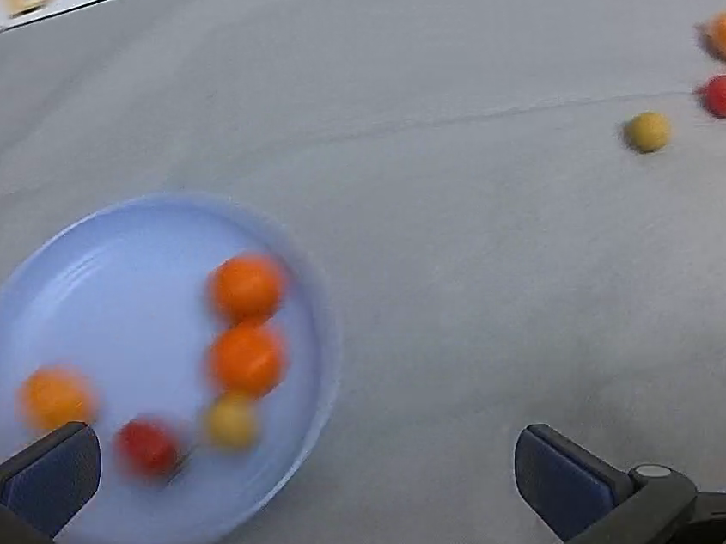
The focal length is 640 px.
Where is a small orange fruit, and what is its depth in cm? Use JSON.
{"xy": [246, 361], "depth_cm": 29.5}
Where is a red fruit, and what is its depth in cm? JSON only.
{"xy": [146, 443], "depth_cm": 28.3}
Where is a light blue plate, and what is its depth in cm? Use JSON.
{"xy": [107, 299], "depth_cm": 34.0}
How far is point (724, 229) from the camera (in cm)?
32.8
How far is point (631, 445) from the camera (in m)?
0.28
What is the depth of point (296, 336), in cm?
31.4
